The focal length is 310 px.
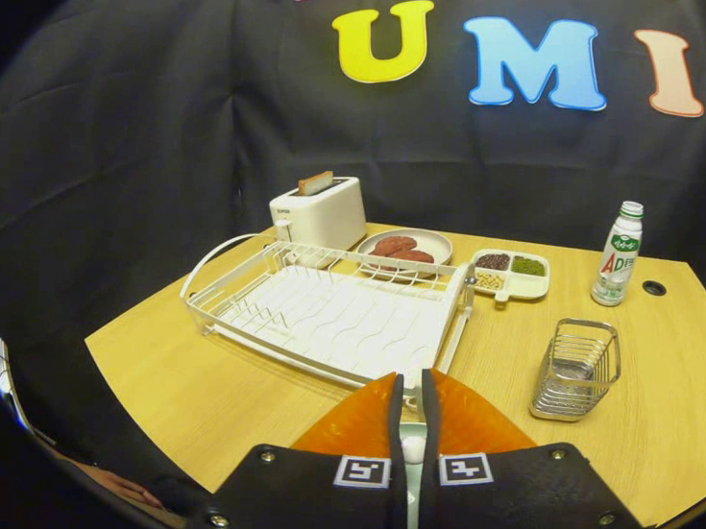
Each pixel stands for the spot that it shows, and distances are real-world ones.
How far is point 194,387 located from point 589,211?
924mm

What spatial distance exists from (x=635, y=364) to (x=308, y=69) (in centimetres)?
110.9

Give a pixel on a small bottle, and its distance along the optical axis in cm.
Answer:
[618, 254], 35.7 cm

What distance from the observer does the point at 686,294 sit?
13.61 inches

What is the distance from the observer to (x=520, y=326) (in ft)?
1.345

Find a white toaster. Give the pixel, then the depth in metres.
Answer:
(319,213), 0.610 metres

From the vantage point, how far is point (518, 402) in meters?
0.288

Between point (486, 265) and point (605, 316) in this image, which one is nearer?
point (605, 316)

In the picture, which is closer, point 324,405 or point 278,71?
point 324,405

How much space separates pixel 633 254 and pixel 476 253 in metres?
0.322

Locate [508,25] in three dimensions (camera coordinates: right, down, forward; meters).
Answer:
(0.339, -0.681, 0.481)

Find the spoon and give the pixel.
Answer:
(413, 448)

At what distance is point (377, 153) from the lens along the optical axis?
834 millimetres

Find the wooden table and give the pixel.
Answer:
(687, 410)

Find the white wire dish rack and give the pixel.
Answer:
[331, 314]

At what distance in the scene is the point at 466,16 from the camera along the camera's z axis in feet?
1.694

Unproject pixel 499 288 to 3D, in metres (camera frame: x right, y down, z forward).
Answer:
(0.245, 0.049, 0.488)

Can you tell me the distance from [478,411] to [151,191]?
1.016 m

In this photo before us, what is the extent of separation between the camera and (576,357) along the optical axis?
0.309 meters

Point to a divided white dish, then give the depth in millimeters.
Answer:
[511,274], 523 millimeters

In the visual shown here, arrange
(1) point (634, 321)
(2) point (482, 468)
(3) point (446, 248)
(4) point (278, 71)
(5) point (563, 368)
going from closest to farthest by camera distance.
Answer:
(2) point (482, 468)
(5) point (563, 368)
(1) point (634, 321)
(3) point (446, 248)
(4) point (278, 71)

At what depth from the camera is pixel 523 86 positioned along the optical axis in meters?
0.560

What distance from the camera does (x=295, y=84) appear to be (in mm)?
820
